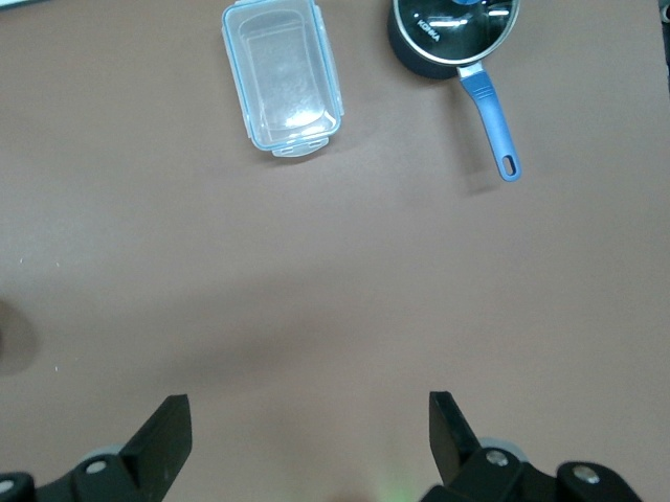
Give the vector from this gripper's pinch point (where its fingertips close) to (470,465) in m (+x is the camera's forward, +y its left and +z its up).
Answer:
(-0.060, -0.045, 0.004)

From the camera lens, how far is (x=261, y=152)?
64.1cm

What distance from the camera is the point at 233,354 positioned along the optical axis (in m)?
0.671

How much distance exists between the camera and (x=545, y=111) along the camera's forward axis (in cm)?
63.2

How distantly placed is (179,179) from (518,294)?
580mm

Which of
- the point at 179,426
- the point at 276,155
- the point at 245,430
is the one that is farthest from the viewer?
the point at 245,430

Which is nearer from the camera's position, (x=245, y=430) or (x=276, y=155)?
(x=276, y=155)

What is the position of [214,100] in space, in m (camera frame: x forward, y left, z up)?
(0.626, 0.192, 0.236)

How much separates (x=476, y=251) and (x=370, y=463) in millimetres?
404

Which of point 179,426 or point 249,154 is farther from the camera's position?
point 249,154

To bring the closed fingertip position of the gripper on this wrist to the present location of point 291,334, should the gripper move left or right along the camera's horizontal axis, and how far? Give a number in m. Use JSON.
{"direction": "left", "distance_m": 0.065}

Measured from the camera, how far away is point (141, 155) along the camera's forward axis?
0.634 m

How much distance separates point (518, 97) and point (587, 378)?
0.478 m

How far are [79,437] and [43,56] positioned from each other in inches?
24.34

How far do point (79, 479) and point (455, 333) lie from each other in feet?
2.072

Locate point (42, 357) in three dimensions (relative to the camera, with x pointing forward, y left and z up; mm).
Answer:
(670, 493, -175)

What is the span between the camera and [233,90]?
62.6 centimetres

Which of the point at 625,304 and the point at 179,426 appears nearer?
the point at 179,426

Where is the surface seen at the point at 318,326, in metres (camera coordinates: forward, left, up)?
(0.667, 0.031, -0.122)

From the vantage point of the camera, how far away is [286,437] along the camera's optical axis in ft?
2.250

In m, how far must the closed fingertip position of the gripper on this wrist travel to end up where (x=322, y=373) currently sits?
0.531

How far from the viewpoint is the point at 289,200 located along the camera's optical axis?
0.649 metres

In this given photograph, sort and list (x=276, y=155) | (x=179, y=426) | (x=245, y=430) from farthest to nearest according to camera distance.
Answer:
(x=245, y=430)
(x=276, y=155)
(x=179, y=426)

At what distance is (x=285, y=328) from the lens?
667 mm

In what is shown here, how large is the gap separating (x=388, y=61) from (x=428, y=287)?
36.3 centimetres

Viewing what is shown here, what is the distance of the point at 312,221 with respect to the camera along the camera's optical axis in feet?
2.140

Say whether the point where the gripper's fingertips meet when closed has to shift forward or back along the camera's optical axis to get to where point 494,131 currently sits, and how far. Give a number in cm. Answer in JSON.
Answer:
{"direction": "forward", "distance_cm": 38.9}
